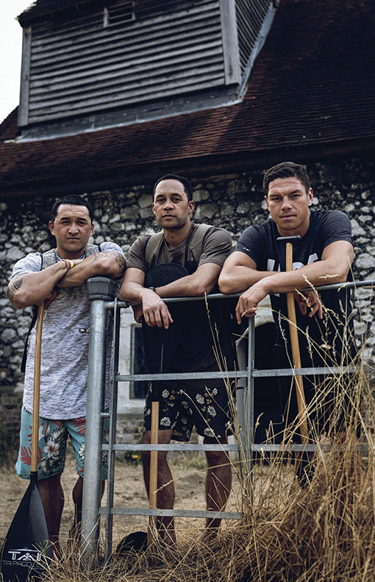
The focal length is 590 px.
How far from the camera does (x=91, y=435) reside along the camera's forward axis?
2.94 m

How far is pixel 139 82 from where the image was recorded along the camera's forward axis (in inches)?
376

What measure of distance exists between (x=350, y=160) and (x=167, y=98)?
3426 millimetres

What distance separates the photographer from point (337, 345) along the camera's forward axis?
2.88 meters

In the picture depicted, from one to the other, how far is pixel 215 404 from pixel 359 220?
4.71 m

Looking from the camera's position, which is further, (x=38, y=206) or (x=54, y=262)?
(x=38, y=206)

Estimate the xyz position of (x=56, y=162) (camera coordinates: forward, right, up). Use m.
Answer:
(9.03, -2.02, 1.97)

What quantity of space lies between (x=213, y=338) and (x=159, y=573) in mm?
1161

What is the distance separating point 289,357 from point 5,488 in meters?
4.48

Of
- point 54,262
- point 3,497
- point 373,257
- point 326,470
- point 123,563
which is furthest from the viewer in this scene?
point 373,257

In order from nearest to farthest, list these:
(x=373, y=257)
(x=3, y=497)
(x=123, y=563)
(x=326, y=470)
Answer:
(x=326, y=470)
(x=123, y=563)
(x=3, y=497)
(x=373, y=257)

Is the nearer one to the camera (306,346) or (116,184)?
(306,346)

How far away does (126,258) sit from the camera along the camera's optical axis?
3604 mm

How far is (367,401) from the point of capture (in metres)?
2.29

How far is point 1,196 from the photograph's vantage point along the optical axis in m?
8.78

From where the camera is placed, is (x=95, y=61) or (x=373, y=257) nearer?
(x=373, y=257)

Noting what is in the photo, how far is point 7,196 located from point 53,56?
3.19 m

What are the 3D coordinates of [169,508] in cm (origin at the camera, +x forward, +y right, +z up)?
(304, -9, -112)

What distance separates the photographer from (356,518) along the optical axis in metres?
2.07

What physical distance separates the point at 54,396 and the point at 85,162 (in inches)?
239

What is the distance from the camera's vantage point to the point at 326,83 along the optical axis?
8241mm

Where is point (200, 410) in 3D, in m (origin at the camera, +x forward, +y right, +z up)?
(3.13, 0.07, -0.63)

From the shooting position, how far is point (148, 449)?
279cm
